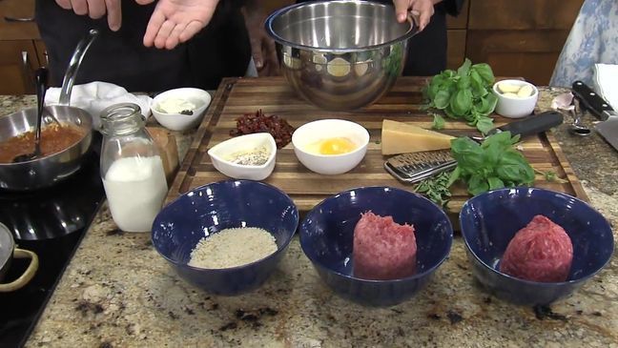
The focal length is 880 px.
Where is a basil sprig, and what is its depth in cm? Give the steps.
Position in the image: (464, 94)
Edge pixels: (432, 78), (494, 108)
Apparent size = sqrt((494 - 432)^2 + (108 - 78)^2) = 69 px
Actual size ≈ 10.3 cm
Depth = focal length * actual size / apparent size = 880 * 10.3 / 69 = 131.4 cm
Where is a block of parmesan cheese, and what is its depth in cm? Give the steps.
Position in the image: (410, 138)
Edge pixels: (381, 135), (449, 142)
Apparent size = sqrt((449 - 381)^2 + (142 - 135)^2) = 68 px
Actual size ≈ 9.4 cm
Depth = focal length * actual size / apparent size = 880 * 9.4 / 68 = 121.6 cm
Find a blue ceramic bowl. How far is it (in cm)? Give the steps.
Position in the image: (511, 217)
Edge pixels: (462, 233), (612, 248)
Apparent size = sqrt((612 - 462)^2 + (248 - 233)^2) = 151 px
Actual size ≈ 17.9 cm
Depth = focal length * actual size / apparent size = 880 * 17.9 / 151 = 104.3 cm
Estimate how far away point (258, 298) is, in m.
1.023
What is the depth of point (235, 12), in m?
1.612
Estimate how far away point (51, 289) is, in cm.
104.0
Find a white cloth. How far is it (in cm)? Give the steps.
Position in the image: (99, 98)
Edge pixels: (45, 95), (152, 102)
Apparent size = sqrt((152 - 45)^2 + (102 - 95)^2) = 107 px
Actual size ≈ 16.6 cm
Depth = focal length * actual size / apparent size = 880 * 16.6 / 107 = 136.5 cm
